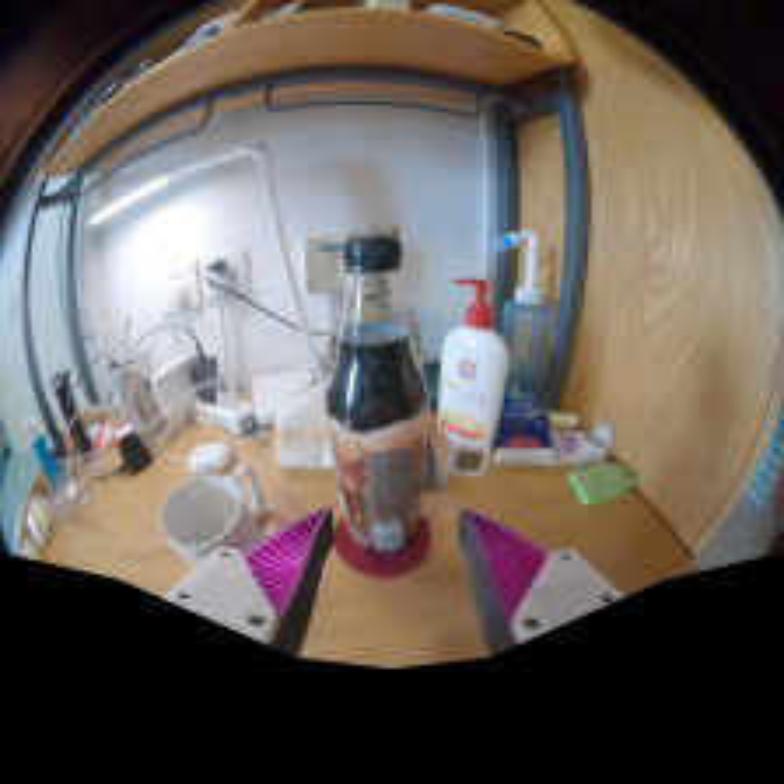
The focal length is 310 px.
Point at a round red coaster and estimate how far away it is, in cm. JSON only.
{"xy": [383, 561], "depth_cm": 23.2}
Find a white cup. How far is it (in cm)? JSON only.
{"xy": [208, 512], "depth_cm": 23.3}
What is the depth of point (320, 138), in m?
0.35
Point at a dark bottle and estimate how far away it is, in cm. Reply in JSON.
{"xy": [376, 393], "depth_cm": 15.5}
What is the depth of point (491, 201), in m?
0.45
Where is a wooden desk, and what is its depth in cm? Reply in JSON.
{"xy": [393, 614], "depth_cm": 19.0}
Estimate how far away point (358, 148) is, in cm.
37.5
